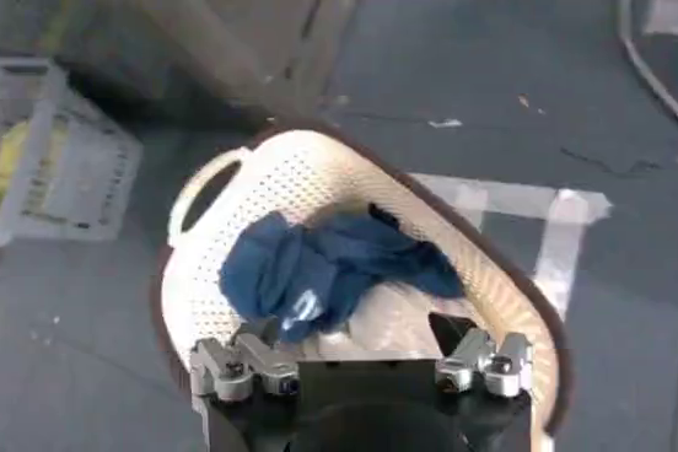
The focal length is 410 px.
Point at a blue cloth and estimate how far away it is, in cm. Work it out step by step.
Pixel: (299, 273)
Edge pixels: (223, 293), (415, 241)
Apparent size = sqrt((415 - 223)**2 + (293 - 241)**2) = 199 px
Real size ~ 22.6 cm
Depth = focal length * real size / apparent size = 410 * 22.6 / 199 = 46.6 cm
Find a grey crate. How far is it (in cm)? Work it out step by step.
Pixel: (70, 186)
Edge pixels: (43, 60), (43, 237)
Apparent size = 237 - 60 = 177 px
Real size ~ 27.2 cm
Depth = focal length * real size / apparent size = 410 * 27.2 / 177 = 63.0 cm
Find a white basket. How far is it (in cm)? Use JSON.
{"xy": [305, 176], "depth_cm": 46.6}
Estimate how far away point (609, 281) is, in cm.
40.2
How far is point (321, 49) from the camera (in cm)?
60.0
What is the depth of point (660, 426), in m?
0.36
